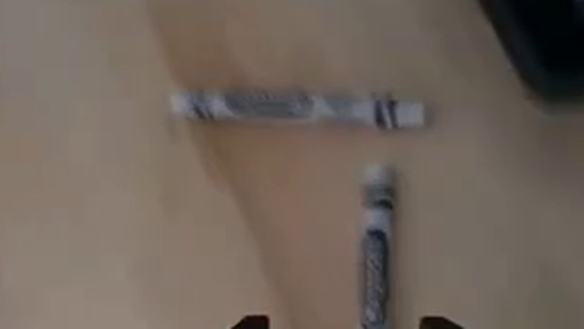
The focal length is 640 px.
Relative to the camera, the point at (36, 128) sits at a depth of 23.8 cm.
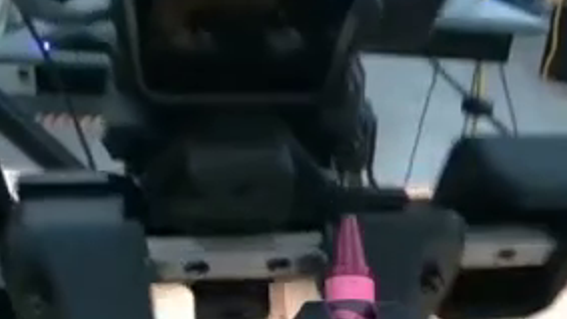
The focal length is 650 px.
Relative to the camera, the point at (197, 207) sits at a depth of 15.6 cm.
